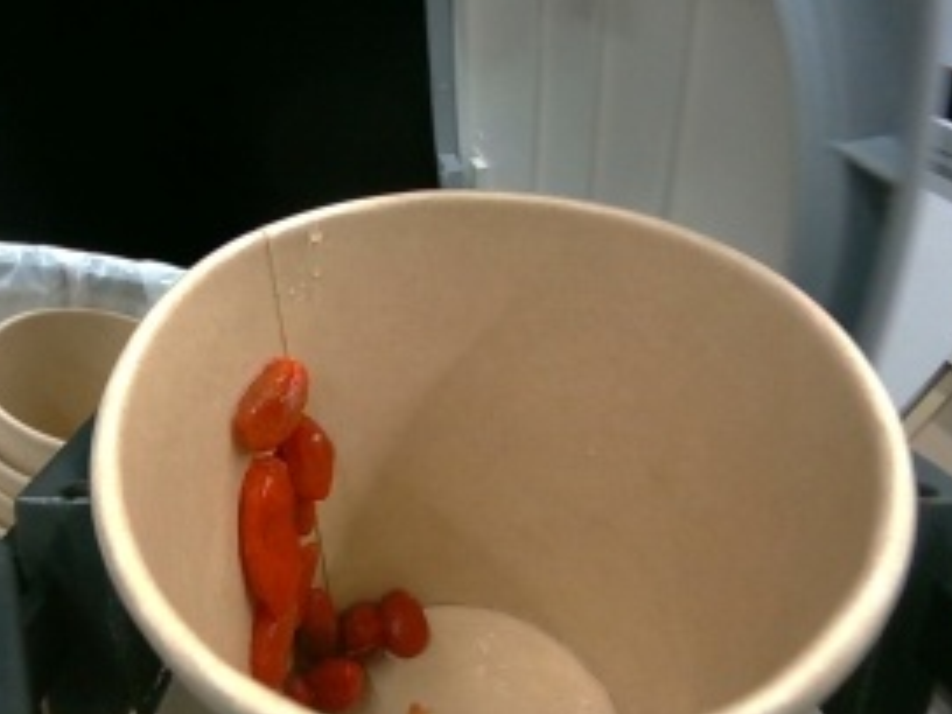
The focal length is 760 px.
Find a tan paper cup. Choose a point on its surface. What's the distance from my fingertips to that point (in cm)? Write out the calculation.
Where the fingertips would meet: at (453, 401), depth ≈ 11.2 cm
Tan paper cup: at (502, 477), depth ≈ 13.2 cm
Forward = object depth − fingertip depth = 13.2 − 11.2 = 2.0 cm
Right of the fingertips ≈ 1.0 cm
Down from the fingertips ≈ 1.4 cm
Straight-line distance = √(forward² + right² + down²) = √(2.0² + 1.0² + 1.4²) = 2.6 cm
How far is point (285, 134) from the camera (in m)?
0.901
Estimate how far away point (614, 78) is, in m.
0.160
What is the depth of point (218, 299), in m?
0.089
